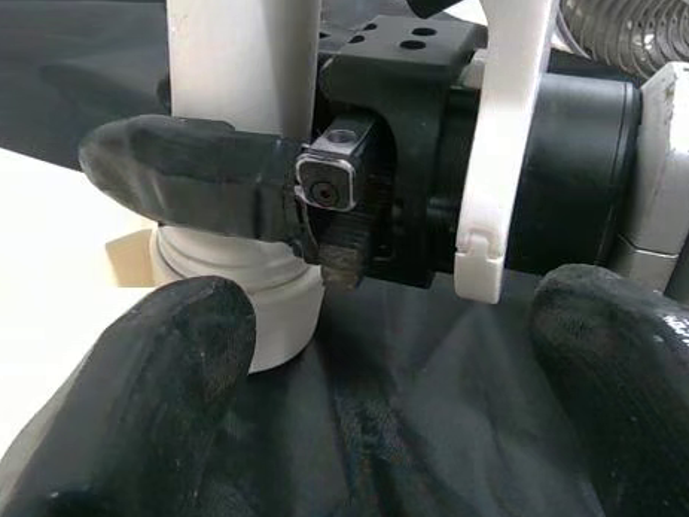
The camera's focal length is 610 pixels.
Prompt: The spot at <593, 30> — depth (cm)? A rough figure will do. Digits only.
Response: 52

Prompt: please estimate depth for the spot at <572, 318>
[cm] A rough figure will do. Digits only.
Response: 9

Prompt: Given 7 cm, is the spot at <270, 516> nearer the camera than that? (yes/no)
Response: no

Prompt: In this picture, how far from the camera is the spot at <271, 248> (cm)? A rough figure will do. Digits only.
Response: 16

